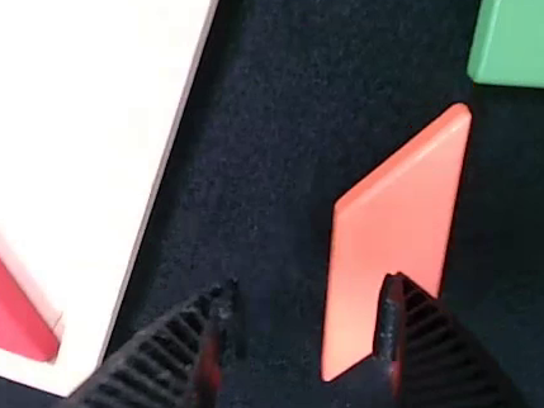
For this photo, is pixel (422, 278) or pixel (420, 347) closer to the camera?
Pixel (420, 347), I think.
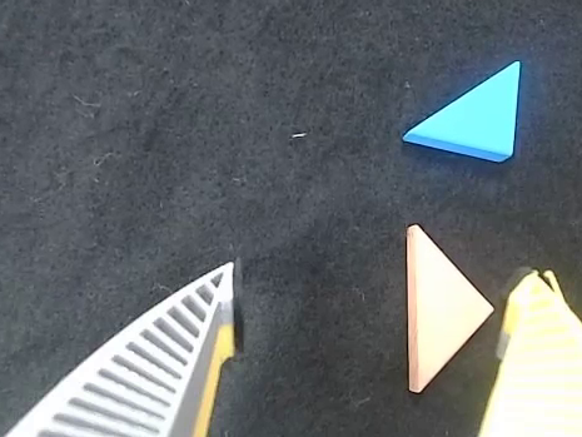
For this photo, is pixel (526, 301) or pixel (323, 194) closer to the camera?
Pixel (526, 301), I think.
